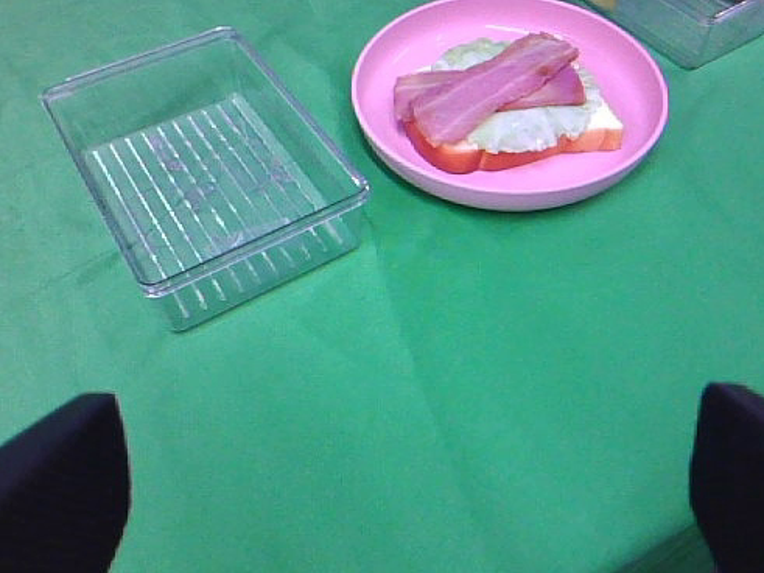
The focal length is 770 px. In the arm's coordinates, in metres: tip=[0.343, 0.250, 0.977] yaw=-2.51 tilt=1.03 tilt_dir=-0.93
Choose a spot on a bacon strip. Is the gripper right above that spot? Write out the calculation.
Bacon strip: pixel (450, 109)
Where the gripper would land: below the picture
Gap right in the picture ~ 0.030 m
Gap up in the picture ~ 0.322 m
Picture right, in the arm's axes = (cos(yaw), sin(yaw)) = (cos(-2.51), sin(-2.51)) = (-0.807, -0.590)
Picture up, in the arm's axes = (-sin(yaw), cos(yaw)) = (0.590, -0.807)
Move = gap right * picture right + gap up * picture up = 0.030 * (-0.807, -0.590) + 0.322 * (0.590, -0.807) = (0.166, -0.278) m
Target = tip + move = (0.343, 0.250) + (0.166, -0.278) = (0.509, -0.028) m
Length of the move = sqrt(0.166**2 + (-0.278)**2) = 0.324 m
Lined up (within 0.02 m)? 0.324 >= 0.02, so no
